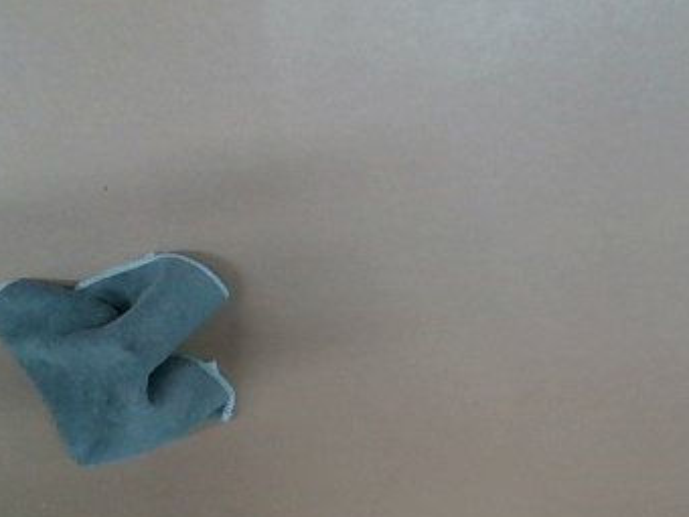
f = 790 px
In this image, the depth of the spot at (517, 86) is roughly 53.7 cm.
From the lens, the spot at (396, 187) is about 55.8 cm away.
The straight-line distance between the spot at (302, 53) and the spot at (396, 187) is 11.1 cm.
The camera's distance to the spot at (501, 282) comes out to 57.3 cm.
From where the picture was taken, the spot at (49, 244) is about 57.8 cm away.
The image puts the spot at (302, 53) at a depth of 53.7 cm.
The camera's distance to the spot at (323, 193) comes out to 56.1 cm.
